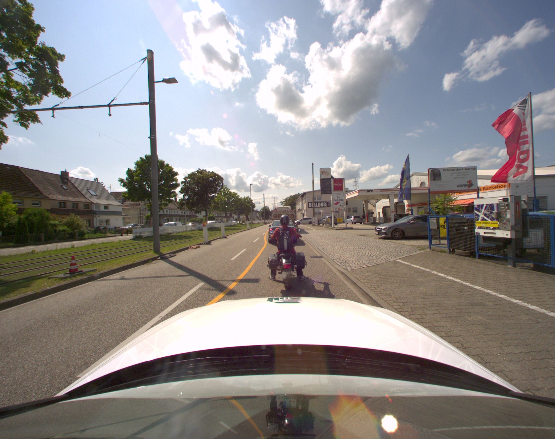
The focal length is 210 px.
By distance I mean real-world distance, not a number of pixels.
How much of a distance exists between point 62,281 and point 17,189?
36515 mm

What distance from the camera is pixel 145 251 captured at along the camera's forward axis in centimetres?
1146

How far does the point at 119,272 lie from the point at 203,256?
2.97 m

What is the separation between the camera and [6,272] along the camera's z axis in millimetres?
7534

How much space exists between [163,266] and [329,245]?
25.5 feet

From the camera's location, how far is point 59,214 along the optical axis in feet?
99.8

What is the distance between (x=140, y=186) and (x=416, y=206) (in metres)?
39.9

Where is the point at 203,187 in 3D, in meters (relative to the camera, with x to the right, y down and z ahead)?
(-14.79, -5.82, 39.26)

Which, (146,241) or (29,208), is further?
(29,208)

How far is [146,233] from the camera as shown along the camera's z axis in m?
22.8

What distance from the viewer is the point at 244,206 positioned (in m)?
74.4

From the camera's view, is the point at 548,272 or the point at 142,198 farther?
the point at 142,198

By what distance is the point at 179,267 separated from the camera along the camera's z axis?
7.08 meters

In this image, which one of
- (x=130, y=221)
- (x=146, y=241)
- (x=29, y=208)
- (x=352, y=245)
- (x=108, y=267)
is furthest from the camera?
(x=130, y=221)

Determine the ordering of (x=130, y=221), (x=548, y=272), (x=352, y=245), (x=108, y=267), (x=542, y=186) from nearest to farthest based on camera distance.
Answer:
(x=548, y=272) < (x=108, y=267) < (x=352, y=245) < (x=542, y=186) < (x=130, y=221)

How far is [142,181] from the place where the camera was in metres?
23.2

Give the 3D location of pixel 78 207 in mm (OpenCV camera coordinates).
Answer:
(-33360, -1763, 34079)

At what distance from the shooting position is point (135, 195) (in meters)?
22.7

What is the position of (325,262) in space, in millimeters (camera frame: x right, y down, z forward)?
(1556, 1517, 7228)

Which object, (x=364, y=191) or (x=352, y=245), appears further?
(x=364, y=191)

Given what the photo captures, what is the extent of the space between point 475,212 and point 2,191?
44293 mm

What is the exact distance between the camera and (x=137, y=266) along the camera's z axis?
26.2 ft

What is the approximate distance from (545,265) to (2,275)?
15523mm
